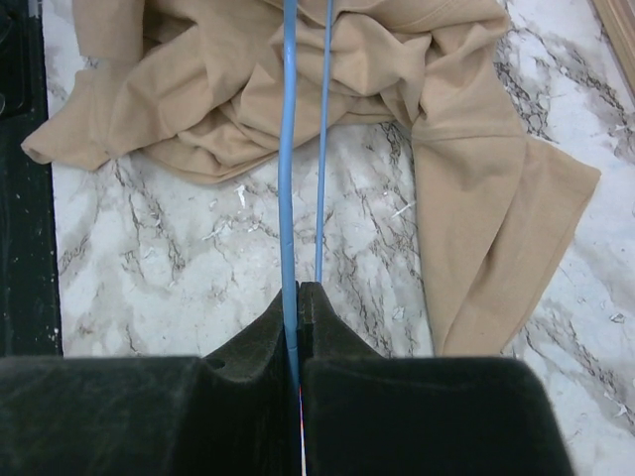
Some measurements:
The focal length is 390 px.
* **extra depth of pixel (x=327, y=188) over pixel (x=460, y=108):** 0.060 meters
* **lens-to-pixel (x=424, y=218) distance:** 0.280 meters
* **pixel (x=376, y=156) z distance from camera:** 0.311 meters
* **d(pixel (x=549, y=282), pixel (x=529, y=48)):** 0.186 meters
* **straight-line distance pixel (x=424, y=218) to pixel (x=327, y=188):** 0.080 meters
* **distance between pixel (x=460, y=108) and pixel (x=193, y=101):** 0.195 meters
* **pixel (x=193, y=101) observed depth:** 0.298 meters
